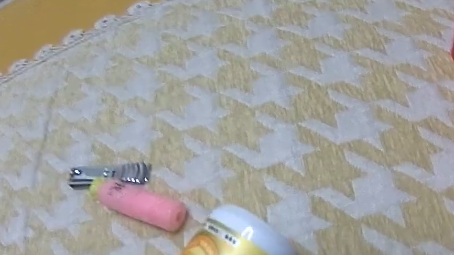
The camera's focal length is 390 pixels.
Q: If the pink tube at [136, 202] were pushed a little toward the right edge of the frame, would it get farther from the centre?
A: no
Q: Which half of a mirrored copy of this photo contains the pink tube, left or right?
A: right
